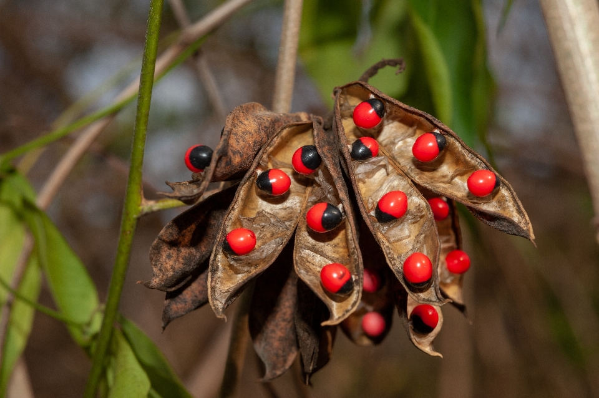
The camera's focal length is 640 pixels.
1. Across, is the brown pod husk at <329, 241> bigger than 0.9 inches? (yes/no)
No.
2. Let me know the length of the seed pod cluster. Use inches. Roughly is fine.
3 inches.
